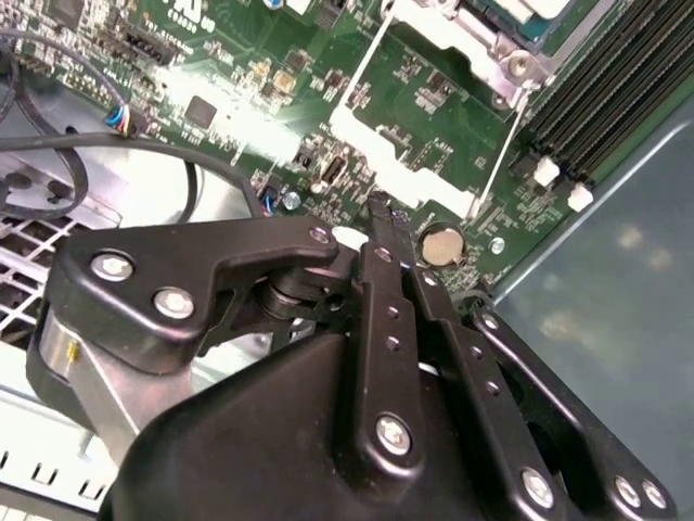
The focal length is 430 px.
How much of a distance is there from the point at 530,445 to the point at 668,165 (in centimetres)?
15.2

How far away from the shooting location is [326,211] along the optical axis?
20.1cm

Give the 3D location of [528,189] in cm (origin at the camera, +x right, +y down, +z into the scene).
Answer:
(8.3, -3.1, 19.5)

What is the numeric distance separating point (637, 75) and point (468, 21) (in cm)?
7.2

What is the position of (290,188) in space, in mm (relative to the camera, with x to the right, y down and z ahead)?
(-25, -32, 195)

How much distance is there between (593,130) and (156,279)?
18.0cm

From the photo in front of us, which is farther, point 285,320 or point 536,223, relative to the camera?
point 536,223

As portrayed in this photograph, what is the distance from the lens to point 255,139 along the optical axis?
184 millimetres

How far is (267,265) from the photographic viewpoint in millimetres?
98

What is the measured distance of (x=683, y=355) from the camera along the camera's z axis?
0.667 ft

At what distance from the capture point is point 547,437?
0.10 metres

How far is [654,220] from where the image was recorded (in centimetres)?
16.4

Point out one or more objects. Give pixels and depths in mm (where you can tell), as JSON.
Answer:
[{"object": "hinged plate", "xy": [402, 182], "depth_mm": 143}, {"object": "cpu", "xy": [515, 10]}]

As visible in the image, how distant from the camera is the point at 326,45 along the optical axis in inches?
6.49

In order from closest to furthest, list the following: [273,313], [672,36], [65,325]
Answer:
[65,325] → [273,313] → [672,36]

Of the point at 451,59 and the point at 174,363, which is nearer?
the point at 174,363

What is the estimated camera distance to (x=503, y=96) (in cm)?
16.7

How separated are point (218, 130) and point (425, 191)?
0.309 feet
